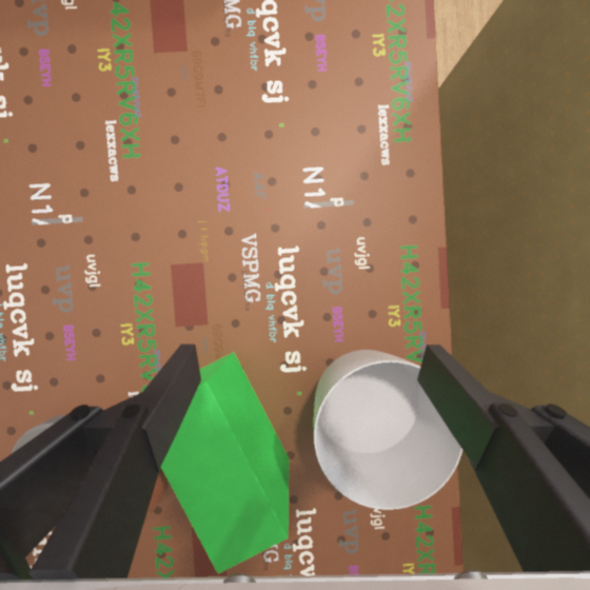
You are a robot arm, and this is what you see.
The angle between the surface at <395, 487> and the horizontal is 85 degrees.
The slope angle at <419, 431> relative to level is 82 degrees.
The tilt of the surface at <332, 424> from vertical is 90 degrees.
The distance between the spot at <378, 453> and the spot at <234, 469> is 16.7 cm.
